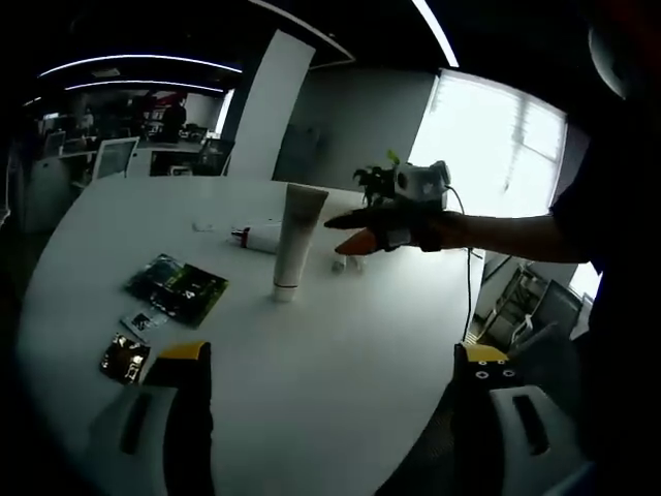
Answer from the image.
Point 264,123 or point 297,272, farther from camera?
Point 264,123

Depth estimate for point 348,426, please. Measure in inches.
7 inches

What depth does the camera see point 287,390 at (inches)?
8 inches

